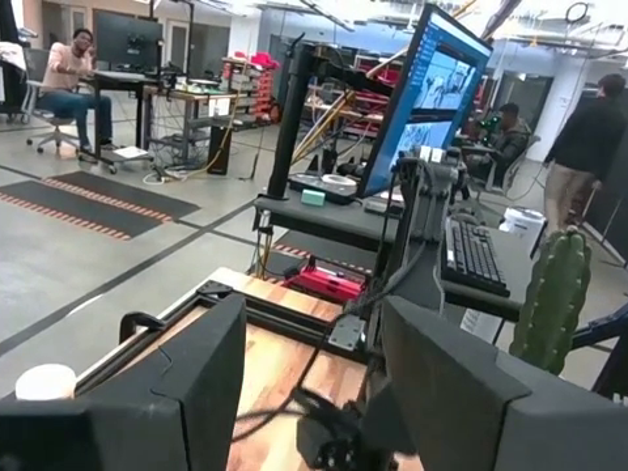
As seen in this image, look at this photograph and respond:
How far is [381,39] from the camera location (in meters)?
4.95

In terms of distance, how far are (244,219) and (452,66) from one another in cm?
274.0

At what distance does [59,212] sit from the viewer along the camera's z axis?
305.9 cm

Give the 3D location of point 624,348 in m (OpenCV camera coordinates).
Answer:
(0.450, 0.165, 0.652)

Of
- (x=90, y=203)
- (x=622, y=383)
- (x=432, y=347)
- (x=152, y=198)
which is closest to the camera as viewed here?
(x=432, y=347)

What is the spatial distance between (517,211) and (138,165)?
389.0cm

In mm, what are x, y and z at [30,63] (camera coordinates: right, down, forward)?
(-3220, -1957, 4525)

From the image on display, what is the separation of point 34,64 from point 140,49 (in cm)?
174.2

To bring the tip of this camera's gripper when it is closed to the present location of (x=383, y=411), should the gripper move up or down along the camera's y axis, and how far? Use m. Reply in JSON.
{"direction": "down", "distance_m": 0.137}

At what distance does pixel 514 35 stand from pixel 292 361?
5.18m

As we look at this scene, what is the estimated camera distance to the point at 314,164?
4.706 feet

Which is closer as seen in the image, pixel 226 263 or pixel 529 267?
pixel 529 267

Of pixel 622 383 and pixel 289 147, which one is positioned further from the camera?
pixel 289 147

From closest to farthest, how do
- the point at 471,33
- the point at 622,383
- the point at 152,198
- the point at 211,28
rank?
the point at 622,383 < the point at 471,33 < the point at 152,198 < the point at 211,28

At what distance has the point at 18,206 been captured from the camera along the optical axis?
304.0 cm

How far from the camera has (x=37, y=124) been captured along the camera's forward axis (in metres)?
5.14

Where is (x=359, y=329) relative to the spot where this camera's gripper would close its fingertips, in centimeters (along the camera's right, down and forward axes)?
(8.7, 16.8, 74.9)

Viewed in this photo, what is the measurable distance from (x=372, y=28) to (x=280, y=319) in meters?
4.86

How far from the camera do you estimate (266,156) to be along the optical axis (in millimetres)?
5360

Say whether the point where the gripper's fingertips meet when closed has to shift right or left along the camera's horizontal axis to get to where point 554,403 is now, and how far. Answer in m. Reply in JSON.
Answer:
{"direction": "right", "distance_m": 0.032}

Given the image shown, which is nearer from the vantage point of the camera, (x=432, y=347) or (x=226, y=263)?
(x=432, y=347)

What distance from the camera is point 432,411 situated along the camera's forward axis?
0.08 meters

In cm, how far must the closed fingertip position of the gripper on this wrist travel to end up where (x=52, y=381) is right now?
33.6

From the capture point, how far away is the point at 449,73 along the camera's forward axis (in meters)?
1.09

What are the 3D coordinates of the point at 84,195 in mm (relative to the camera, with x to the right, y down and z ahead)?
(-1952, -339, 3431)

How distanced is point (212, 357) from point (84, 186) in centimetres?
411.5

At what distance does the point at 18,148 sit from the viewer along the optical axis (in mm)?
4252
